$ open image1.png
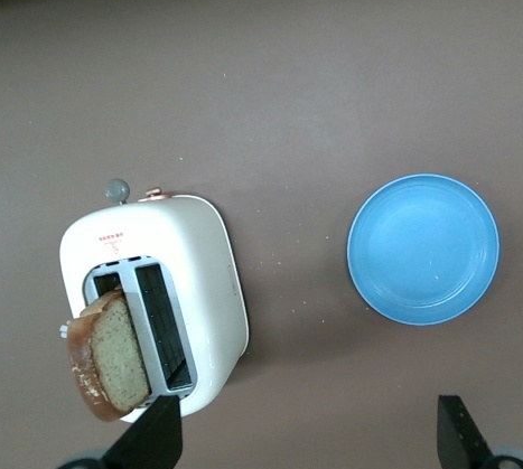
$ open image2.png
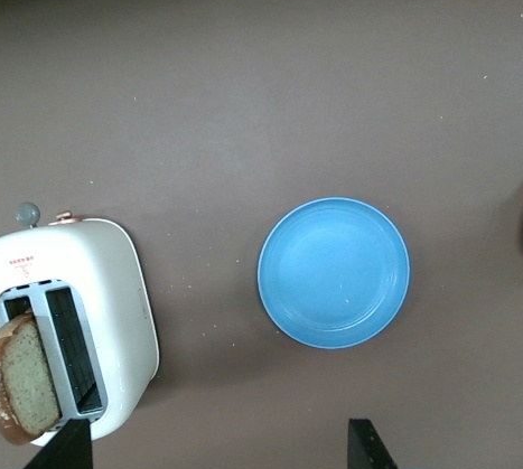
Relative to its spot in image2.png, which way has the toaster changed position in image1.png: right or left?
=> Right.
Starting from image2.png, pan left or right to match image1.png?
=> Left.
